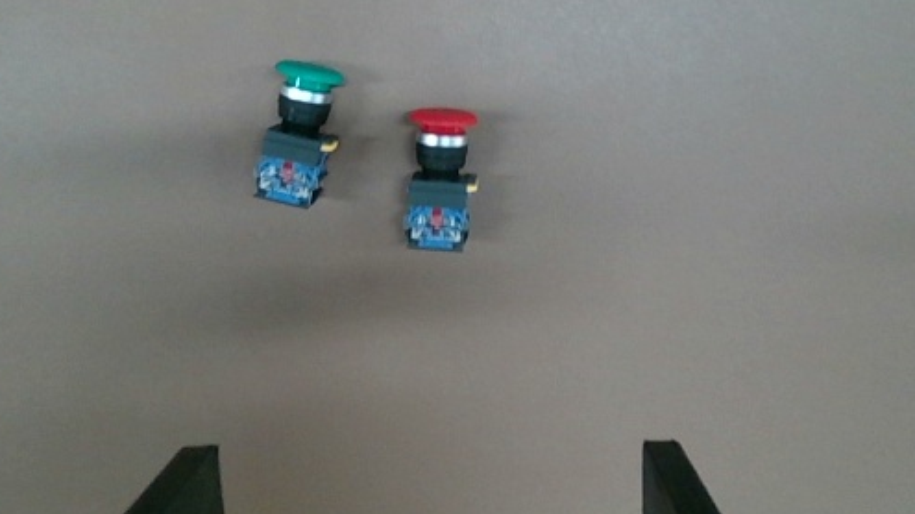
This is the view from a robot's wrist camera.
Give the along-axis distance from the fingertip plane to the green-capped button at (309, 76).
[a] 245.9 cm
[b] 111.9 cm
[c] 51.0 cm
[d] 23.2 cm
d
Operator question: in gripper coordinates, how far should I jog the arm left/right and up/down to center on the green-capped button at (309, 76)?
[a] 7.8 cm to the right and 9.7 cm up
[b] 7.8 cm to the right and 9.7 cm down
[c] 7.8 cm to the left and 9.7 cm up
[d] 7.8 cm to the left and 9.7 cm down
c
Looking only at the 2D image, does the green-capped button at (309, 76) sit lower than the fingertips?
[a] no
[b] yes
a
